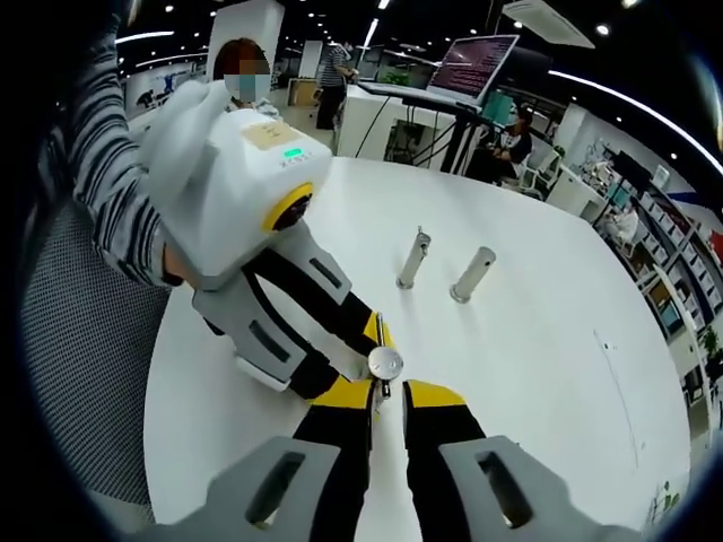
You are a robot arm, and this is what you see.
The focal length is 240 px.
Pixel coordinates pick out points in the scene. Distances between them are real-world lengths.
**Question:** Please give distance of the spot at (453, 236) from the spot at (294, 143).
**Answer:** About 11.4 inches.

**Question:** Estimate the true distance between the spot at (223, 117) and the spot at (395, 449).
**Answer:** About 8.2 inches.

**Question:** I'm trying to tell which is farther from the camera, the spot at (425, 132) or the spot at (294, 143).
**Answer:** The spot at (425, 132).

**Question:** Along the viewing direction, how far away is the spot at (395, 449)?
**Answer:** About 5.4 inches.

